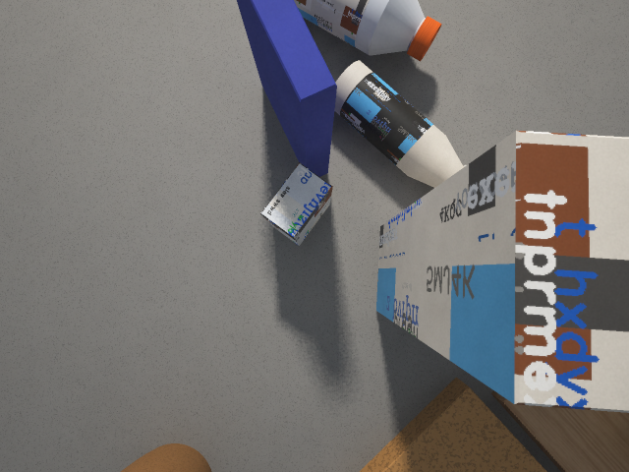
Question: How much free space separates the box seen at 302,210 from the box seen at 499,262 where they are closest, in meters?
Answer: about 0.05 meters

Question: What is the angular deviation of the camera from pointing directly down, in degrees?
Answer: about 6°

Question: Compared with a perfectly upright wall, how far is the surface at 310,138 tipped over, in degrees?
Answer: about 0°

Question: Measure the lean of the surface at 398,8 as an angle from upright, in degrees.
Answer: about 54°

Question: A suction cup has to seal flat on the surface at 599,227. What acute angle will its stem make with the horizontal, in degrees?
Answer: about 90°

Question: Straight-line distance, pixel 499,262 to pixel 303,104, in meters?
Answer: about 0.11 meters

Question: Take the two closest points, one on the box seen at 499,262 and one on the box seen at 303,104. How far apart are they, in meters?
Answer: about 0.07 meters

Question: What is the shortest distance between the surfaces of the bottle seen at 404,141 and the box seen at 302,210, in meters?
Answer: about 0.06 meters

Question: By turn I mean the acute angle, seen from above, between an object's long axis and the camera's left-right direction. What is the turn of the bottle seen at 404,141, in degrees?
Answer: about 43°

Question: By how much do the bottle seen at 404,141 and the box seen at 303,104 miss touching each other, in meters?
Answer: about 0.02 meters

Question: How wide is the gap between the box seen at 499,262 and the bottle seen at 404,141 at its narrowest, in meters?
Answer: about 0.02 meters

